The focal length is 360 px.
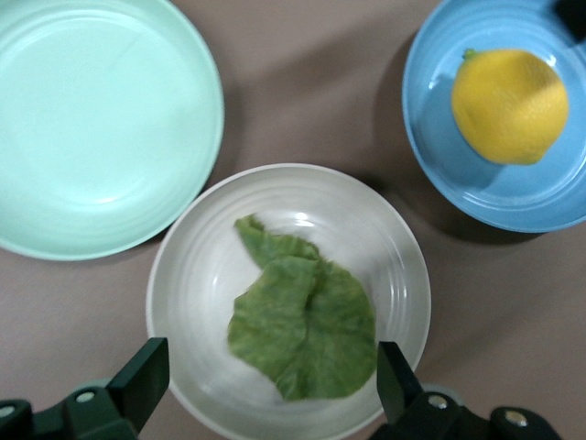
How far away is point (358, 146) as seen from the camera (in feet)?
0.904

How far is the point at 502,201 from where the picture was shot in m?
0.270

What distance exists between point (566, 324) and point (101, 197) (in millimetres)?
375

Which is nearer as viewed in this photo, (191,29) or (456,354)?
(191,29)

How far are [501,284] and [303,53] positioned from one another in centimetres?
24.0

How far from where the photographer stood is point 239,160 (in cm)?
26.8

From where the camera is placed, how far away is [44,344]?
0.253 meters

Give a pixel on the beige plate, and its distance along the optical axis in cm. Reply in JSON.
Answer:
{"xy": [197, 275], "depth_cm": 25.8}

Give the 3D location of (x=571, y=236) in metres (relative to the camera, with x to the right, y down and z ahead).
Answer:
(0.226, 0.010, 0.287)

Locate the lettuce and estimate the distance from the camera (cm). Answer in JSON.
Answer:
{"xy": [303, 324], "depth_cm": 25.4}

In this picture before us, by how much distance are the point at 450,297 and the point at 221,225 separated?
0.185 metres

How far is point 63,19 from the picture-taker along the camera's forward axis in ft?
0.837

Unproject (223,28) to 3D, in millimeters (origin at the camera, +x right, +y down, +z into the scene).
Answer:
(-55, -149, 269)

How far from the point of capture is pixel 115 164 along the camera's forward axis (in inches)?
10.14

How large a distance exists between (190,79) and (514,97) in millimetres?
219

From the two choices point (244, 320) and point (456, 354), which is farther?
point (456, 354)

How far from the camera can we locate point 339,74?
0.904 ft

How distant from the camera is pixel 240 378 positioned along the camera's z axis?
0.845 ft
